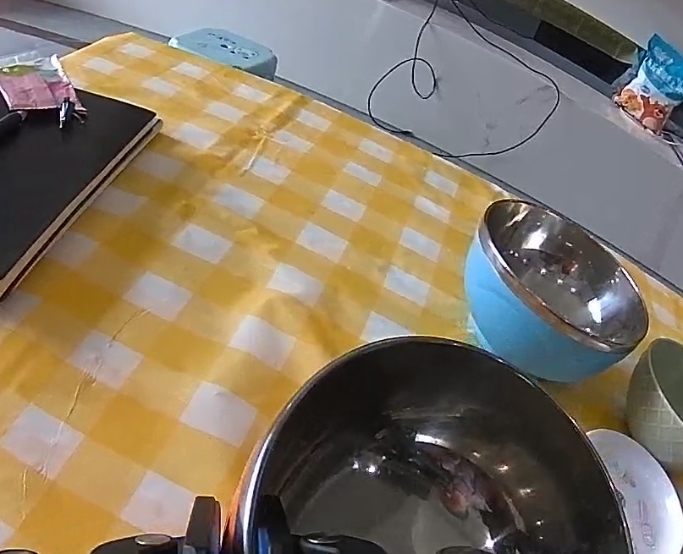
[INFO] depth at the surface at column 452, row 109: 59.0 in
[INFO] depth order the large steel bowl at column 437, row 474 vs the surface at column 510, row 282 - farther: the surface at column 510, row 282
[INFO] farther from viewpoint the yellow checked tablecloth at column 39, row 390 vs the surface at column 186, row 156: the surface at column 186, row 156
